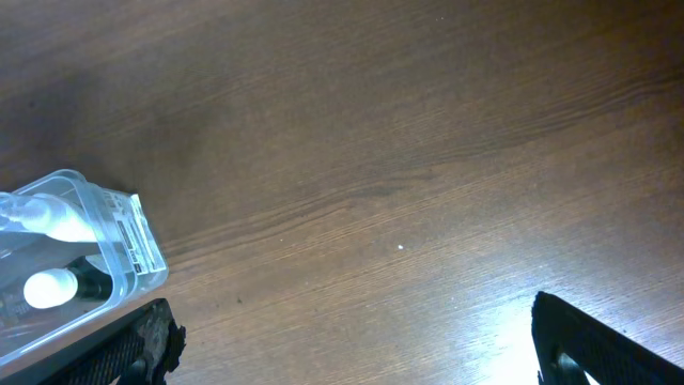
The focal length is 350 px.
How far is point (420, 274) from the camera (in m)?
0.38
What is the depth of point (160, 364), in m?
0.08
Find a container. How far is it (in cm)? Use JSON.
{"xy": [34, 252], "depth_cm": 40.4}
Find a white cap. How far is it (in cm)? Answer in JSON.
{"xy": [50, 287], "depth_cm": 28.1}
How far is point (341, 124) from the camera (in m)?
0.40
